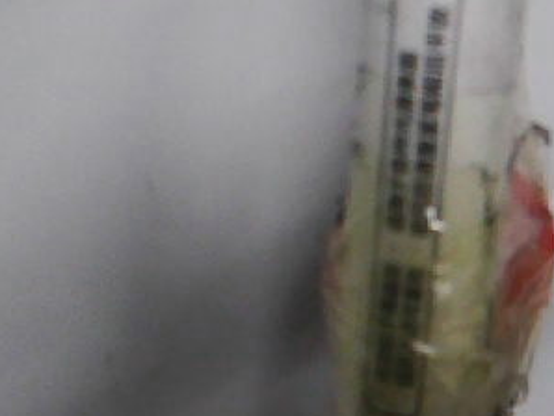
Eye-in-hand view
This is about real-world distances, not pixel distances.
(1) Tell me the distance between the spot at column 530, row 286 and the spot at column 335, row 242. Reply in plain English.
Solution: Around 0.023 meters.
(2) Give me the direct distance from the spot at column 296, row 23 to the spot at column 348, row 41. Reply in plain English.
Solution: Estimated: 0.007 meters.
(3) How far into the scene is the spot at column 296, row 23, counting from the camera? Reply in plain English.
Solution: I'd estimate 0.115 meters.
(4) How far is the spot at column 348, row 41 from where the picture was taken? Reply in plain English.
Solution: 0.117 meters, roughly.
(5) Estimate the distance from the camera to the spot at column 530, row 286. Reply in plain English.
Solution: The depth is 0.097 meters.
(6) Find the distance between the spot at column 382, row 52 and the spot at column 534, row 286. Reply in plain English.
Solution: Somewhere around 0.033 meters.
